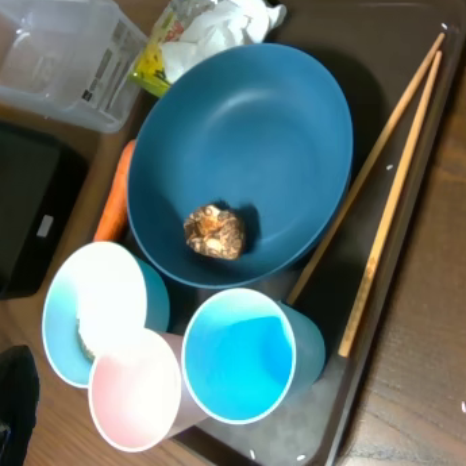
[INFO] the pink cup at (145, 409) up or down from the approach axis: down
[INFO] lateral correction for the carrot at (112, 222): left
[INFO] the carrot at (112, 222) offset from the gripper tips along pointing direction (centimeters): 31
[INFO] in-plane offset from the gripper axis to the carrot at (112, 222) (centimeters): 15 left, then 11 down
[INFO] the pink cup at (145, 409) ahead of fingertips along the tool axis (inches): 6
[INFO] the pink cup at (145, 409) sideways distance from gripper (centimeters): 8 left
